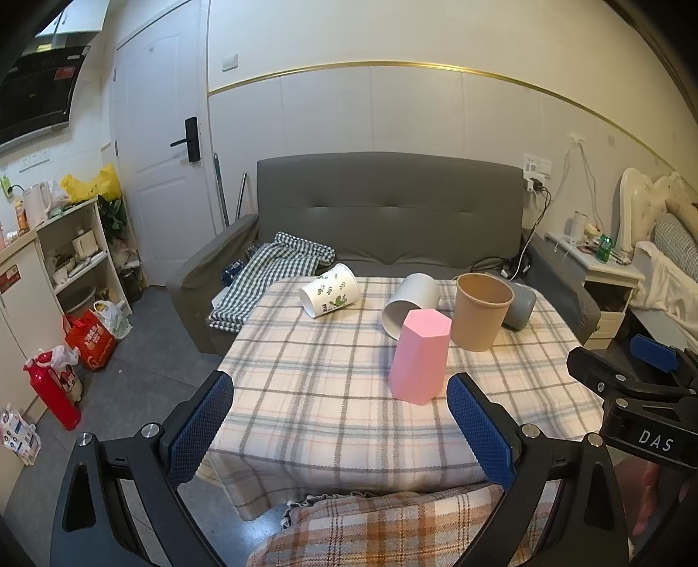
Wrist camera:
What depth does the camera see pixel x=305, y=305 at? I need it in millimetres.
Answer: 440 millimetres.
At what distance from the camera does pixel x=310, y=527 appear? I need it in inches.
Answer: 5.7 inches.
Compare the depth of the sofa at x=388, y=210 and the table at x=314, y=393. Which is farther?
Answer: The sofa.
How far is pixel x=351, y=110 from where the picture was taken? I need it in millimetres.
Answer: 925 millimetres.
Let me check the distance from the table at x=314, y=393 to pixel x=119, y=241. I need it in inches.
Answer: 78.6 inches.
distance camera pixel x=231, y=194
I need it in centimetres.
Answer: 121.5 centimetres.
